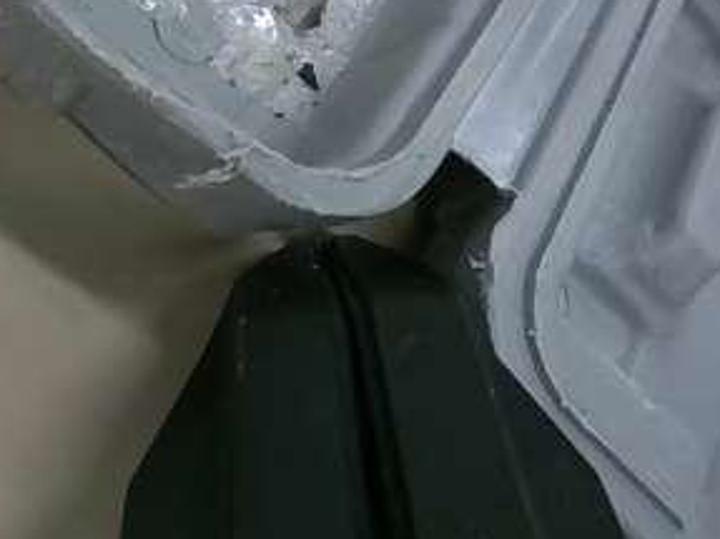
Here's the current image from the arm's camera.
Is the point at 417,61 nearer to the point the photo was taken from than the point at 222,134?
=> no
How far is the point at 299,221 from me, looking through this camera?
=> Its depth is about 3.2 inches.
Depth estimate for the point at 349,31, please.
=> Close to 4.2 inches.
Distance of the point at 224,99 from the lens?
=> The camera is 3.7 inches from the point at 224,99.
